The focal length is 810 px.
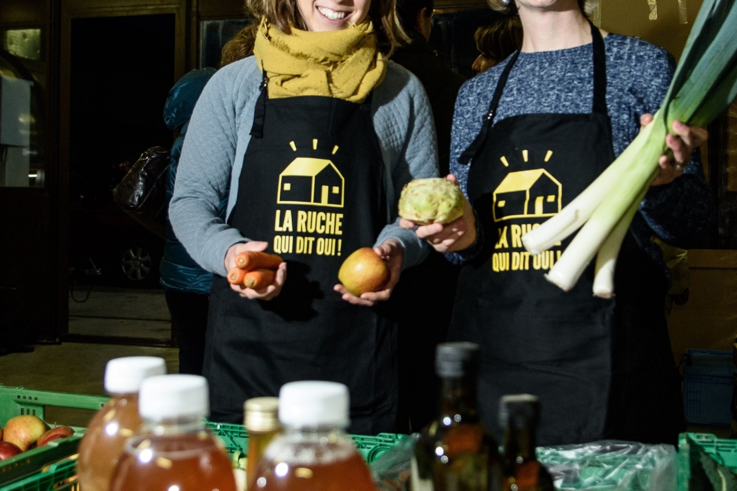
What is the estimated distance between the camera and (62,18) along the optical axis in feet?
23.0

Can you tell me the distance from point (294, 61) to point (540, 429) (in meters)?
1.00

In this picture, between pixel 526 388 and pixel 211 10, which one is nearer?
pixel 526 388

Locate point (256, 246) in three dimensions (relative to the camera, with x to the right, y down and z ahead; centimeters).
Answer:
(-23, 0, 170)

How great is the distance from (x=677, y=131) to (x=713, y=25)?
0.20 metres

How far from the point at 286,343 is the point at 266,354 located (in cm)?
5

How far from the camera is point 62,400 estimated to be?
1.73 metres

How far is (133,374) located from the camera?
884mm

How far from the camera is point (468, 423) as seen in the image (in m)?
0.76

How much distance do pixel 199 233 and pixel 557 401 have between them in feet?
2.84

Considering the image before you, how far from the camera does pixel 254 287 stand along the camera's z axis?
1.70 metres

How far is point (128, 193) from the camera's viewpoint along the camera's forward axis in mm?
3094

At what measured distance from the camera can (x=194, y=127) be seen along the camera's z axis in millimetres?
1979

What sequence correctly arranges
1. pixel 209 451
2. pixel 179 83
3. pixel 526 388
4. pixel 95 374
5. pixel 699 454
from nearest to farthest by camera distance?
pixel 209 451 < pixel 699 454 < pixel 526 388 < pixel 179 83 < pixel 95 374

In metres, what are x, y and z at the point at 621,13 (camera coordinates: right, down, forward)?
(1.66, -1.52, 5.13)

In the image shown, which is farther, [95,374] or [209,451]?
[95,374]

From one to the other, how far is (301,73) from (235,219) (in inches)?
14.8

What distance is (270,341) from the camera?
186 cm

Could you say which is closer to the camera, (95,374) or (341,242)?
(341,242)

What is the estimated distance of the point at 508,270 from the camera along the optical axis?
1.73 m

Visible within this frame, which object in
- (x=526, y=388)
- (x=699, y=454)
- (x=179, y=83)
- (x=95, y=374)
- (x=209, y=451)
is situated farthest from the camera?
(x=95, y=374)

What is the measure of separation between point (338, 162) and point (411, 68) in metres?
0.87

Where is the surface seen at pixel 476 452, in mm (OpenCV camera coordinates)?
(99, 189, 742)
